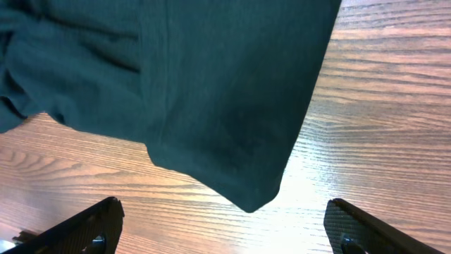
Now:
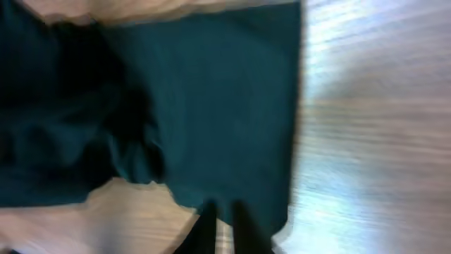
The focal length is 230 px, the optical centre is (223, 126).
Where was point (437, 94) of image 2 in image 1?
[440, 25]
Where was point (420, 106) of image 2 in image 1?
[419, 38]
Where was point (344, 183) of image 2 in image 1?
[326, 126]
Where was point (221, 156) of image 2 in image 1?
[194, 98]
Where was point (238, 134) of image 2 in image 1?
[215, 71]
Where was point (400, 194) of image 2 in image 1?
[380, 136]
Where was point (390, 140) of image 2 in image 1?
[380, 77]
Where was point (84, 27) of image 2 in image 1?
out of view
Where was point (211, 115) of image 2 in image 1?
[183, 47]
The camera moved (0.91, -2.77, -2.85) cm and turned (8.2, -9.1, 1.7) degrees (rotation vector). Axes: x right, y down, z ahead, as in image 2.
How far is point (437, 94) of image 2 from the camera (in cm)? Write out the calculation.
Same point in image 1: (440, 25)
Lens distortion: small
Corrected for the turn = (440, 25) rotated by (-8.2, 9.1, -1.7) degrees = (502, 40)
Shift in x = 502 - 437 = 65 px
Pixels from centre = 502 - 223 = 279 px
Depth = (focal length * move right - pixels from centre * move ahead) / shift = (230 * 0.91 - 279 * (-2.85)) / 65 = (209.3 - (-795.15)) / 65 = 1004.45 / 65 = 15.5 cm
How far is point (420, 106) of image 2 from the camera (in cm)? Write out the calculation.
Same point in image 1: (419, 38)
Lens distortion: small
Corrected for the turn = (419, 38) rotated by (-8.2, 9.1, -1.7) degrees = (477, 56)
Shift in x = 477 - 420 = 57 px
Pixels from centre = 477 - 223 = 254 px
Depth = (focal length * move right - pixels from centre * move ahead) / shift = (230 * 0.91 - 254 * (-2.85)) / 57 = (209.3 - (-723.9)) / 57 = 933.2 / 57 = 16.4 cm
